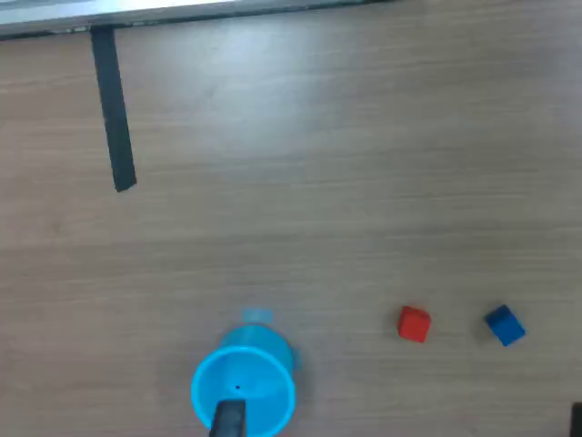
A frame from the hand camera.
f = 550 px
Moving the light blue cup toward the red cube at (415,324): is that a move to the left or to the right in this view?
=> right
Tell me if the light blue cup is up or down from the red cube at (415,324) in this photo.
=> down
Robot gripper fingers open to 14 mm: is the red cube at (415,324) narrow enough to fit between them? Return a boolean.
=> false
